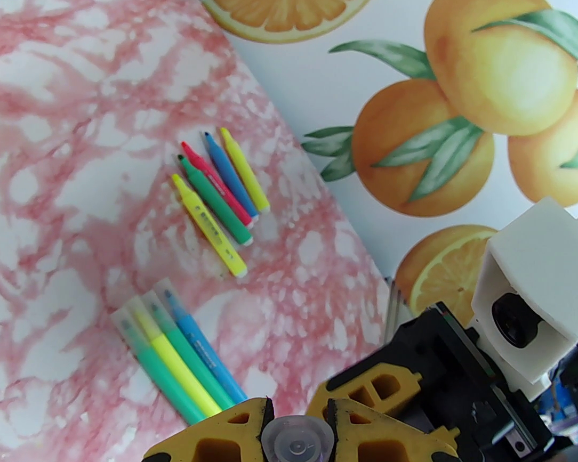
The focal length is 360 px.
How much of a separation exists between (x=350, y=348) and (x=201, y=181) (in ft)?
1.032

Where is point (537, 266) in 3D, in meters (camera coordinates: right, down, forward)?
(0.064, 0.009, 0.077)

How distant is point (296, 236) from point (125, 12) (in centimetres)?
39.6

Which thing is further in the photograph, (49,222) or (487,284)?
(49,222)

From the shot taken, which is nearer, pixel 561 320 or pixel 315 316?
pixel 561 320

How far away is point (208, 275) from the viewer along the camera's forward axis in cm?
33.6

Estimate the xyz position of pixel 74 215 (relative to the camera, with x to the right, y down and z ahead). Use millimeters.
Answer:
(-165, -13, 241)

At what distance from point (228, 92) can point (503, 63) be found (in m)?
0.465

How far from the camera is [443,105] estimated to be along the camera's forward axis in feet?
1.834

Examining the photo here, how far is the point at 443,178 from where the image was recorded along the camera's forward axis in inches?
24.46

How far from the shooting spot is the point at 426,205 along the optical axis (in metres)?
0.656

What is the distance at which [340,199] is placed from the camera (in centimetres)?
70.3

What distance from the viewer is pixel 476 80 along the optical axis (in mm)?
517

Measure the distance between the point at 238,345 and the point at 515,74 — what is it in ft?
1.975

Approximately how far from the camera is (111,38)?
1.102 feet

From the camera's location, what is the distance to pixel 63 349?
19.4 cm

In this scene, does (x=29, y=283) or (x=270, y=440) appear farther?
(x=29, y=283)

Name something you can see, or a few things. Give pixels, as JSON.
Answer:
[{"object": "clear cap", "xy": [298, 449]}]
